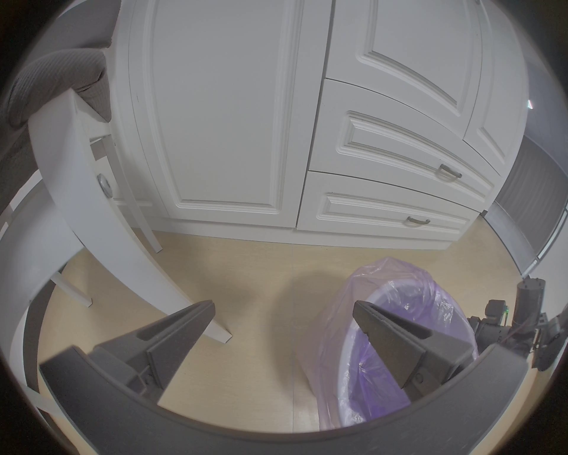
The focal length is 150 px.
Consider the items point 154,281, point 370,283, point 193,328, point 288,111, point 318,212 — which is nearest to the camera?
point 193,328

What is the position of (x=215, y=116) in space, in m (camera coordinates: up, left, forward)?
(0.212, 0.130, 0.238)

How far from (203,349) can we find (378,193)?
56.1cm

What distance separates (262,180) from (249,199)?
0.063 metres

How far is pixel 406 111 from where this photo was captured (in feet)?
0.677

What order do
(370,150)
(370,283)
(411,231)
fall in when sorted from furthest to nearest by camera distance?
1. (411,231)
2. (370,150)
3. (370,283)

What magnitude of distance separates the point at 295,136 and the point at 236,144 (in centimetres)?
11.9

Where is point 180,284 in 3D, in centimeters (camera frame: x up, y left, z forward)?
(-15.7, 29.0, 36.7)

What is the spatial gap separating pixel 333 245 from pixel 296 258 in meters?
0.143

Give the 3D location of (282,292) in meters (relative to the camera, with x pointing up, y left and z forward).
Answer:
(-0.171, 0.005, 0.388)

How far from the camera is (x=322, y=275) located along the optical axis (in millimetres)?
437

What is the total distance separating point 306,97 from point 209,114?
183mm

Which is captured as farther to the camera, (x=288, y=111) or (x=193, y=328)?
(x=288, y=111)

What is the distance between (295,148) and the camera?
0.286m

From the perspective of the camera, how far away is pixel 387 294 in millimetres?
153

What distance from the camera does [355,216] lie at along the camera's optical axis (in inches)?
16.10

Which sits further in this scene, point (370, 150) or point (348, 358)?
point (370, 150)

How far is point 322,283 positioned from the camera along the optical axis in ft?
1.371

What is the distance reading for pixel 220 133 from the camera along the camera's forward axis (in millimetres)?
262

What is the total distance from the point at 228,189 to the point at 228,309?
0.296 meters

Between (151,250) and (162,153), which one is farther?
(151,250)

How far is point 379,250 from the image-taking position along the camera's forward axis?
20.34 inches

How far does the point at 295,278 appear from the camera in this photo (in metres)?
0.423
